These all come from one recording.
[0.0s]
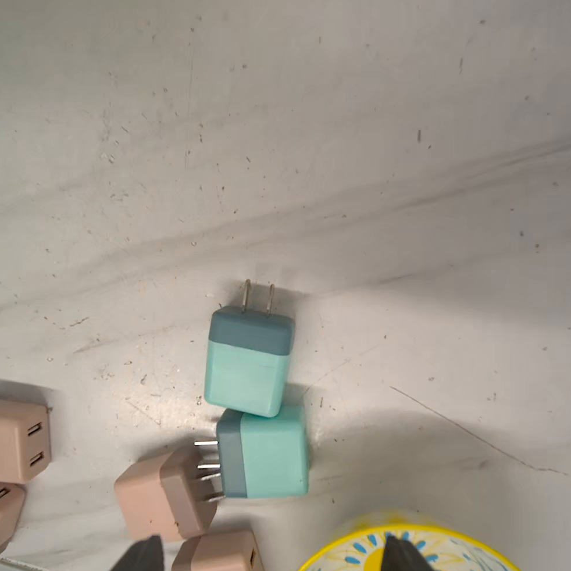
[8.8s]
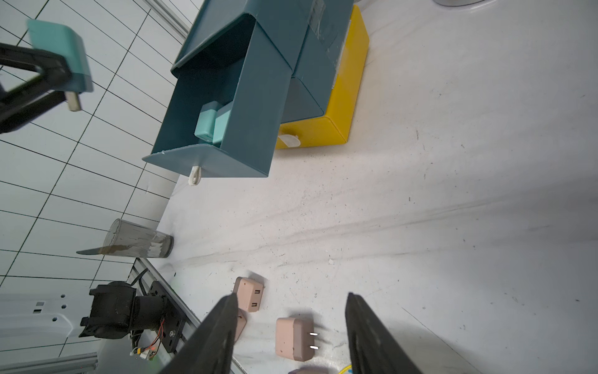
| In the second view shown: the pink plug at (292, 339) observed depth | 26.2 cm |
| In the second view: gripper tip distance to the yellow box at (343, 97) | 30.0 cm |
